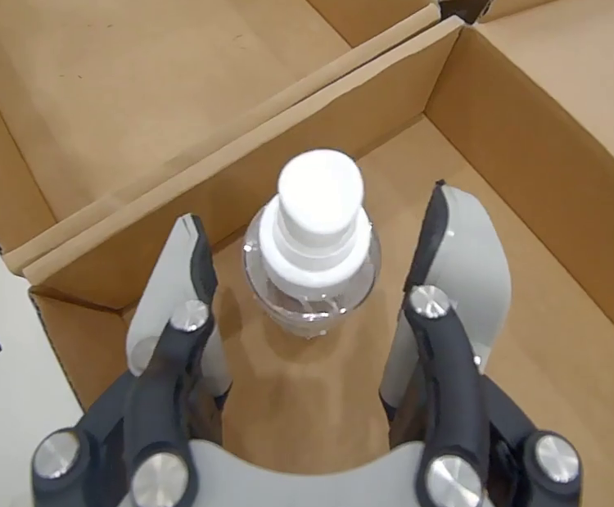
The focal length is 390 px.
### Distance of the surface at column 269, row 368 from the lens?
192 mm

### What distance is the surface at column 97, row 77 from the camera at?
229 mm

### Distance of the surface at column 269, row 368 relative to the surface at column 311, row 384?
21 mm

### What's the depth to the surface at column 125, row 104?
224 mm

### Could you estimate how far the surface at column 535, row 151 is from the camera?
174 mm

